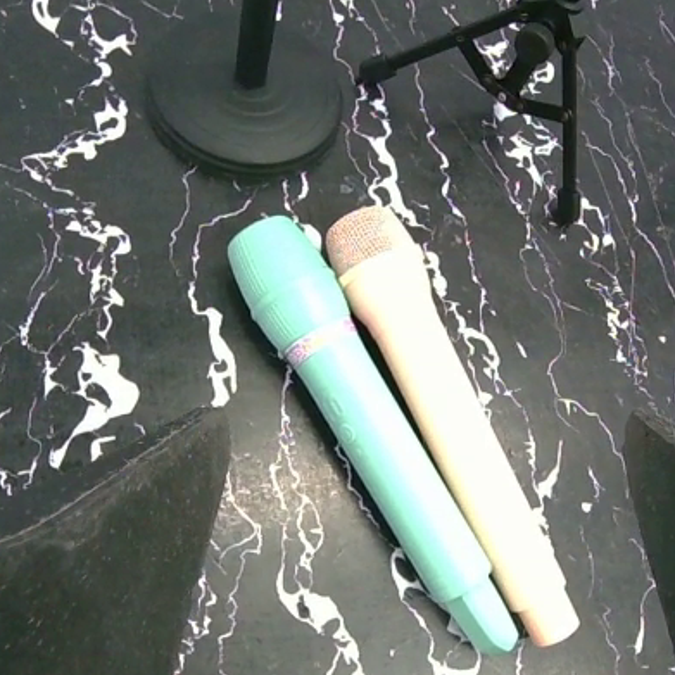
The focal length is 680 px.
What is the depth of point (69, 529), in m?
0.084
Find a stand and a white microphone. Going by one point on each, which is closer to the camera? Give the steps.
Stand: at (258, 118), depth ≈ 37.2 cm
White microphone: at (375, 259), depth ≈ 33.3 cm
Comparison: 33.3 < 37.2
Closer to the camera: white microphone
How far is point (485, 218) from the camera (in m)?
0.420
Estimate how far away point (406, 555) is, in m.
0.322
